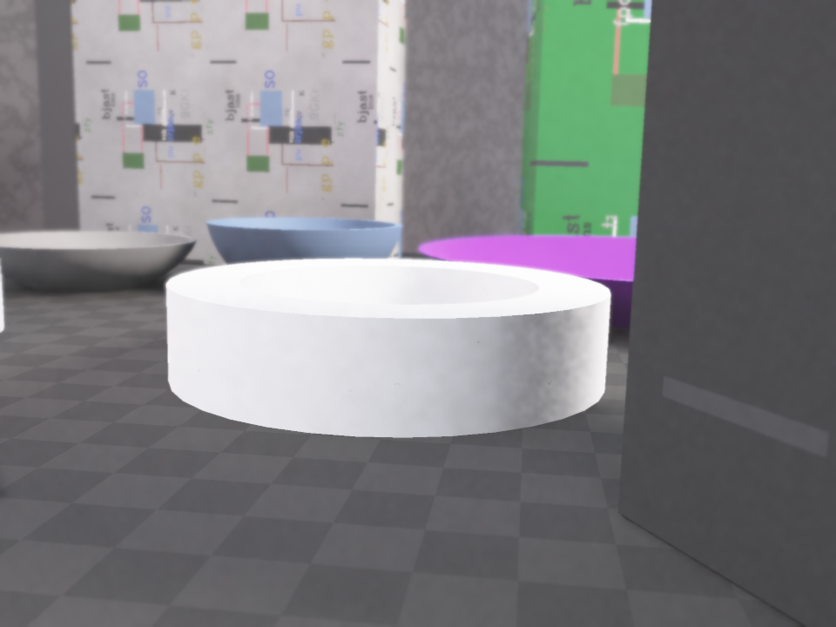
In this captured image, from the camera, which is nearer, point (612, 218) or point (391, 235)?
point (391, 235)

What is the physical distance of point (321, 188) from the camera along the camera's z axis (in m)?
0.437

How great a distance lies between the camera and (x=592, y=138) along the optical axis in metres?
0.449

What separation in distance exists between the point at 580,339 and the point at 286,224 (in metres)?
0.240

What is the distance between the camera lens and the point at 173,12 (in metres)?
0.439

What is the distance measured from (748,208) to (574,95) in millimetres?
356

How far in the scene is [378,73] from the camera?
42.3 centimetres

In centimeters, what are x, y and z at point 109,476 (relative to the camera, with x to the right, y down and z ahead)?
(-5.2, 2.8, 14.6)

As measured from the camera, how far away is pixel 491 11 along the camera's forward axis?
463.1cm

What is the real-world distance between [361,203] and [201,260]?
0.093 m

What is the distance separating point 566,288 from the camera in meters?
0.217

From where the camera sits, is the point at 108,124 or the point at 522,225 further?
the point at 522,225

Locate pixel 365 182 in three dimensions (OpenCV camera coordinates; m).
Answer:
(-0.026, -0.065, 0.431)

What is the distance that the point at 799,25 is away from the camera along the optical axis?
9.8 centimetres

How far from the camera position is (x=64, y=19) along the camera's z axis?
5.235 feet

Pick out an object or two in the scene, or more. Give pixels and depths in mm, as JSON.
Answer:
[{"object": "bowl", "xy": [91, 262], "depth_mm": 329}]

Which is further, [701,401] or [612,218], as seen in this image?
[612,218]

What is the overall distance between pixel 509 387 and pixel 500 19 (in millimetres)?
4818
